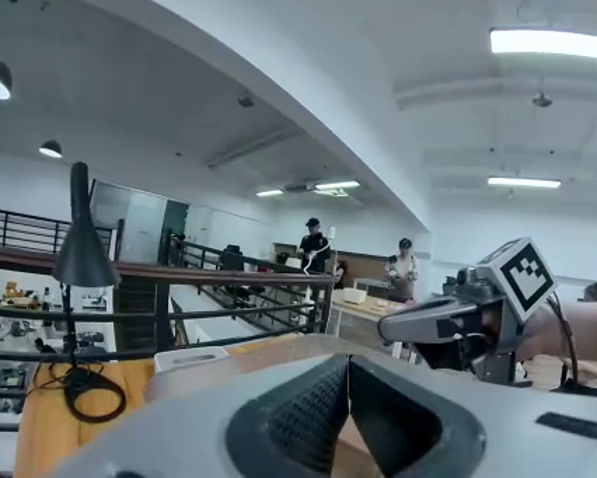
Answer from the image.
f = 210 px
Which is farther from the spot the photo was taken from, the spot at (489,132) or the spot at (376,244)? Format: JSON -> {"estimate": "spot at (376,244)"}
Is it the spot at (437,321) or the spot at (309,143) that's farther from the camera? Format: JSON -> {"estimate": "spot at (309,143)"}
Please determine whether the spot at (510,84) is closer to the camera than the spot at (510,345). Format: JSON -> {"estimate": false}
what is distance of the spot at (208,292) to the camera
Answer in metres. Format: JSON -> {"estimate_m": 3.81}
In three-dimensional space, how far apart are the spot at (510,84) and the spot at (376,244), in metres? Format: JSON -> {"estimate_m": 4.43}
